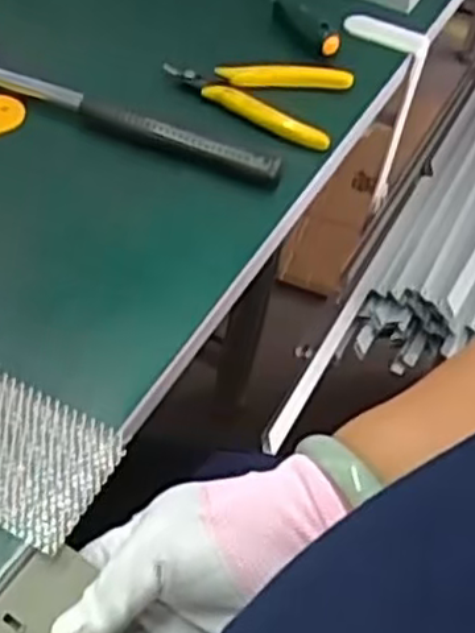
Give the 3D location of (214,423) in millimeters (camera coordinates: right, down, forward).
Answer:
(-33, 147, 1197)

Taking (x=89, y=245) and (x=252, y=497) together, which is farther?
(x=89, y=245)

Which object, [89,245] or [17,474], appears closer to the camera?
[17,474]

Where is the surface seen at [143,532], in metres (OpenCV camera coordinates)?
(-0.040, 0.090, 0.361)

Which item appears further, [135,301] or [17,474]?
[135,301]

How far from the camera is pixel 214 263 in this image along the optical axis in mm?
519

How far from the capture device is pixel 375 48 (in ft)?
2.135

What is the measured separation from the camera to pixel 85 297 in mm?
505

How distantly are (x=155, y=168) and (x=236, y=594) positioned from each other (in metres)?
0.285

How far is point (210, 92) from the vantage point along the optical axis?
0.586m

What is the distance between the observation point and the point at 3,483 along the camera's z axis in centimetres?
38.9

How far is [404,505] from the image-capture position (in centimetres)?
25.2

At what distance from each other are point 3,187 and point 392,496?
1.119ft

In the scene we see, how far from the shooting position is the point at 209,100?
587 millimetres

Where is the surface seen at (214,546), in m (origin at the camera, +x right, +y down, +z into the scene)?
(-0.010, 0.093, 0.355)

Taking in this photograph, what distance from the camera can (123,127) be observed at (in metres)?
0.551

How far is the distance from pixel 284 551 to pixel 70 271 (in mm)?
225

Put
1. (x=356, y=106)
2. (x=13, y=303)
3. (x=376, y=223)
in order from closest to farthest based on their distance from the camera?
(x=13, y=303), (x=356, y=106), (x=376, y=223)

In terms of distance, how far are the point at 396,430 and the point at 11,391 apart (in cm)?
17.9

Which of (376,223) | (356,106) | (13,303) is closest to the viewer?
(13,303)

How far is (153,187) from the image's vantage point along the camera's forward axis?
54.1 cm

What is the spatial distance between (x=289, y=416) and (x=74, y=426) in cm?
24.1

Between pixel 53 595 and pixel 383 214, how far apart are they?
484mm
